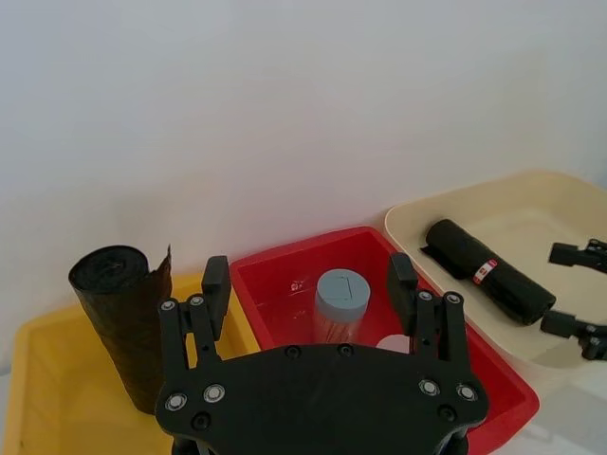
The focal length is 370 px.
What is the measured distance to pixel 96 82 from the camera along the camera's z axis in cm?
25.7

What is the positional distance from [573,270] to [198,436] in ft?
2.01

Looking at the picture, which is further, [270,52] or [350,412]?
[270,52]

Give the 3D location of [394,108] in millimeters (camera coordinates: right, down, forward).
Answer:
(99, -131, 403)

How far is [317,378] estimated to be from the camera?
0.352ft

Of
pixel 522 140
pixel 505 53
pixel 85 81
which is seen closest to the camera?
pixel 85 81

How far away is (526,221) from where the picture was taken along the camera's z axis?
0.61 metres

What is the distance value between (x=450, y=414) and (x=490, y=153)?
1.674 feet

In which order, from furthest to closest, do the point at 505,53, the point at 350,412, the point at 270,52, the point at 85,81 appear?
the point at 505,53, the point at 270,52, the point at 85,81, the point at 350,412

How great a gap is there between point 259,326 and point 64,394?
18.7 centimetres

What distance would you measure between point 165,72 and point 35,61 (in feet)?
0.26

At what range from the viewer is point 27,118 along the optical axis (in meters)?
0.25

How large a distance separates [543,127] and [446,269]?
264mm

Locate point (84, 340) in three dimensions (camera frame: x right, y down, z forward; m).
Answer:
(-0.208, 0.107, 0.353)

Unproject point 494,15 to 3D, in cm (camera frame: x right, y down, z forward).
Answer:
(20.6, -23.0, 39.7)

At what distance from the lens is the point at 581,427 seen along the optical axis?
0.37 metres

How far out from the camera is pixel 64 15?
234 millimetres

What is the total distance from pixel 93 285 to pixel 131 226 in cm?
10.9

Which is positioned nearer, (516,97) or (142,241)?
(142,241)

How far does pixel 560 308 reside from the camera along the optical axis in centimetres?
48.5

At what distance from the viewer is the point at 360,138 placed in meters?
0.41

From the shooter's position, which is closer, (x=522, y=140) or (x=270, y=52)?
(x=270, y=52)

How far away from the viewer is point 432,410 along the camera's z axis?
3.86 inches
